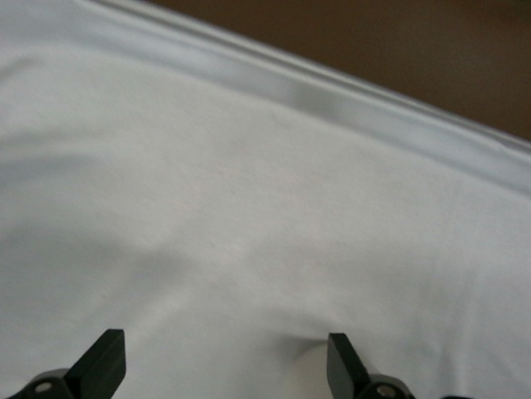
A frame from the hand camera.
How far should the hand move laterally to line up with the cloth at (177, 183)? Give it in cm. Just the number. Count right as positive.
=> -4.7
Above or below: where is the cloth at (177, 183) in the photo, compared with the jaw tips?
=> above
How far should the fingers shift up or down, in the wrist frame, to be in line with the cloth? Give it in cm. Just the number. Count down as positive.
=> -8.0
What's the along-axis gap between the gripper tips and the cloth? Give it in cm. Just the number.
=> 12.2
